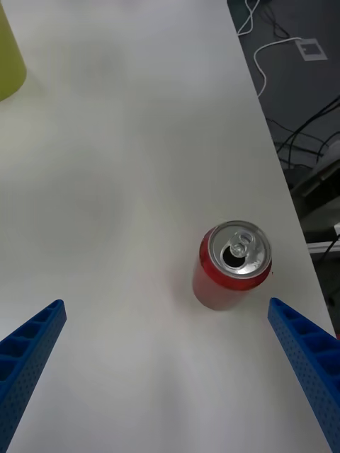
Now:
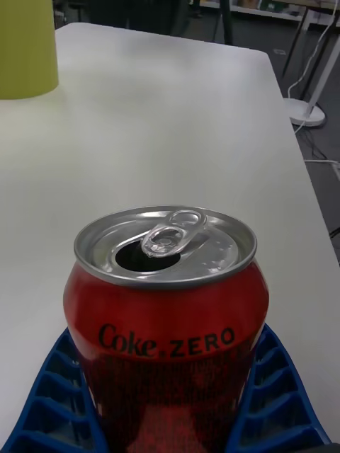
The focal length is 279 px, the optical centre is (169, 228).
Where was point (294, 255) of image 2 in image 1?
[259, 188]
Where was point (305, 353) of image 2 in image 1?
[271, 249]
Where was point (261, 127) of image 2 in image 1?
[219, 69]
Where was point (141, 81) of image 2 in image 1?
[98, 40]
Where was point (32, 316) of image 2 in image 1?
[114, 272]
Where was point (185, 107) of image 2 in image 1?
[148, 63]
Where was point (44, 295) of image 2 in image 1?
[114, 259]
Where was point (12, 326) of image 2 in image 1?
[106, 281]
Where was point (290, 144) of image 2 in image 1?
[245, 81]
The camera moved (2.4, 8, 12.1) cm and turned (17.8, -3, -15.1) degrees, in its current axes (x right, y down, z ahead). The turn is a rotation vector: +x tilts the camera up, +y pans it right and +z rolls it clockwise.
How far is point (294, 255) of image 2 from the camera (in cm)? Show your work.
Match in image 1: (259, 188)
Lens distortion: small
Corrected for the turn = (259, 188) rotated by (-17.8, 3, 15.1) degrees = (273, 302)
Parallax in y = 302 - 255 = 47 px
Pixels from centre = 302 - 228 = 74 px
Depth = (focal length * move down - pixels from centre * move ahead) / parallax = (279 * 8 - 74 * 12.1) / 47 = (2232 - 895.4) / 47 = 1336.6 / 47 = 28.4 cm
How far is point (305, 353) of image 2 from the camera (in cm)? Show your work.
Match in image 1: (271, 249)
Lens distortion: small
Corrected for the turn = (271, 249) rotated by (-17.8, 3, 15.1) degrees = (276, 374)
Parallax in x = 276 - 305 = -29 px
Pixels from centre = 276 - 169 = 107 px
Depth = (focal length * move right - pixels from centre * move ahead) / parallax = (279 * 2.4 - 107 * 12.1) / (-29) = (669.6 - 1294.7) / (-29) = -625.1 / (-29) = 21.6 cm
